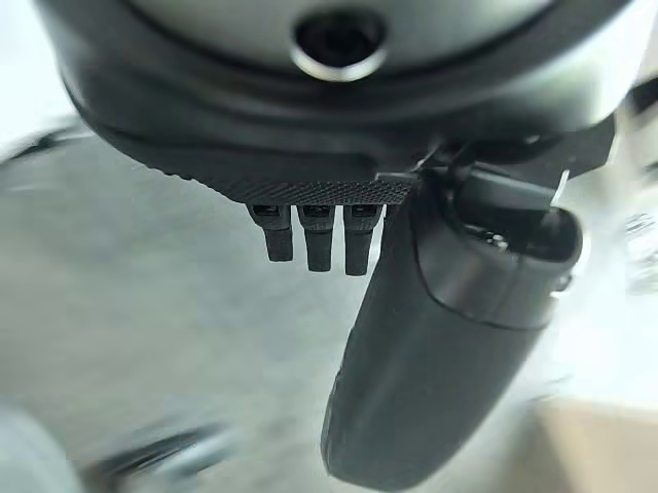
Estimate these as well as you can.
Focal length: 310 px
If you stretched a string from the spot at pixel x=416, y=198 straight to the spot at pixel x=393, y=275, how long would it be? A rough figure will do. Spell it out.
two centimetres
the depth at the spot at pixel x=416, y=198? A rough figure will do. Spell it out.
eight centimetres
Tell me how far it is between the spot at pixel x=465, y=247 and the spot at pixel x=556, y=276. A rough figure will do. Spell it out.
two centimetres
